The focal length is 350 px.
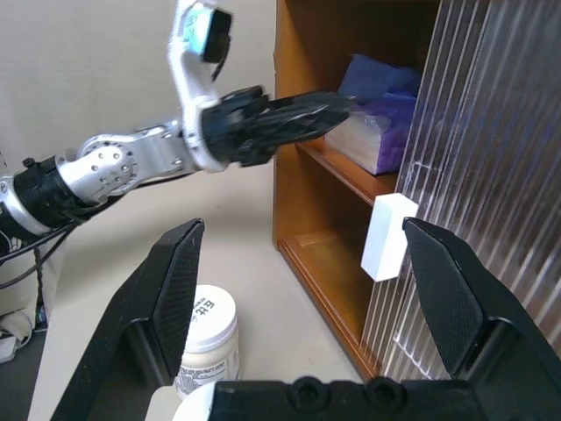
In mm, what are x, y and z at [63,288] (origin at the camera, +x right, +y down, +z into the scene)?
(-237, 88, 383)

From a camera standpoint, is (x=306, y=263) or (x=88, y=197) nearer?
(x=88, y=197)

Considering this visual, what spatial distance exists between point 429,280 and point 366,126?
22.0 cm

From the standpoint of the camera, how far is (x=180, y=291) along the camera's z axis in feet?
0.271

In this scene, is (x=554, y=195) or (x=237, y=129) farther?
(x=237, y=129)

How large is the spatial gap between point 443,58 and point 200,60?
0.181 m

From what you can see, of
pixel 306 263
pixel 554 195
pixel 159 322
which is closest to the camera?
pixel 159 322

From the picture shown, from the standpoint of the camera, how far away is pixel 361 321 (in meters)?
0.320

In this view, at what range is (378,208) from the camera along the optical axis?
0.211 metres

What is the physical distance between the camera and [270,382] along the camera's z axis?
6.4cm

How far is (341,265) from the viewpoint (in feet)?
1.293

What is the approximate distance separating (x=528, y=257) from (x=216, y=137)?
215 mm

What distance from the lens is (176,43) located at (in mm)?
259

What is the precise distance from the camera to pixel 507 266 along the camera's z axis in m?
0.157

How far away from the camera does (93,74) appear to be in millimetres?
899

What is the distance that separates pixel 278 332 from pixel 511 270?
0.748ft

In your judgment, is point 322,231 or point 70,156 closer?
point 70,156

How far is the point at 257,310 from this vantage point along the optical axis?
0.358 meters

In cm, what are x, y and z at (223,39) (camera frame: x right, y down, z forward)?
(-4.2, -13.7, 27.7)

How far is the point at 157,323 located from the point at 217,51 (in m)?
0.260

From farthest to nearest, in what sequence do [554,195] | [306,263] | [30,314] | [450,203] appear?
[30,314], [306,263], [450,203], [554,195]

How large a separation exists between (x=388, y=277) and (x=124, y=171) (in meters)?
0.228

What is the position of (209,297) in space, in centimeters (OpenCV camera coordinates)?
(-5.1, 6.7, 26.3)
